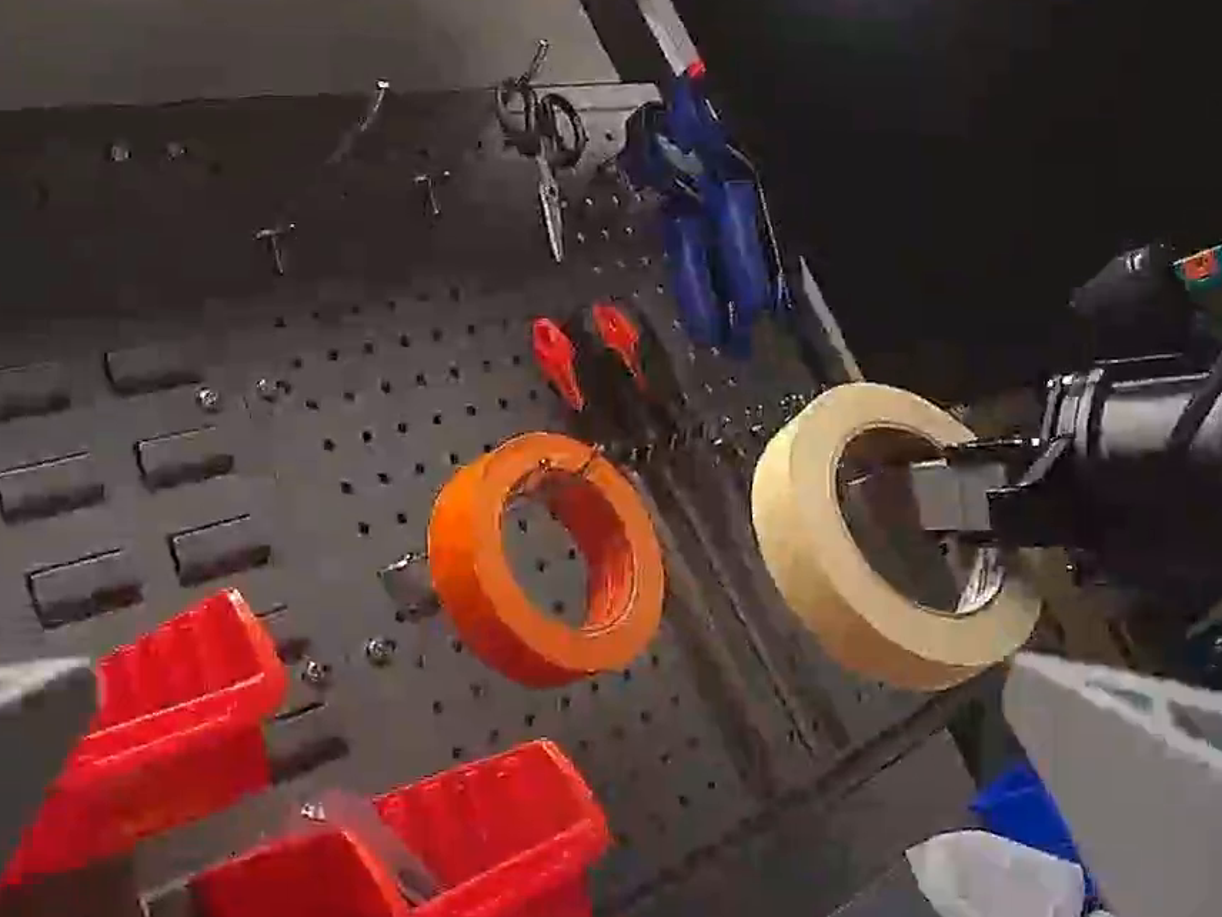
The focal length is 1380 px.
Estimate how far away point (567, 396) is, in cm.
84.4
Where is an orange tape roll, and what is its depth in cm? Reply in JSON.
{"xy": [463, 547], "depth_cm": 63.5}
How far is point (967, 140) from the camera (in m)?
0.808
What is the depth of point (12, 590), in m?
0.615
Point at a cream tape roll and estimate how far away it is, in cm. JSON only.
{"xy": [787, 529], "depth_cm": 48.5}
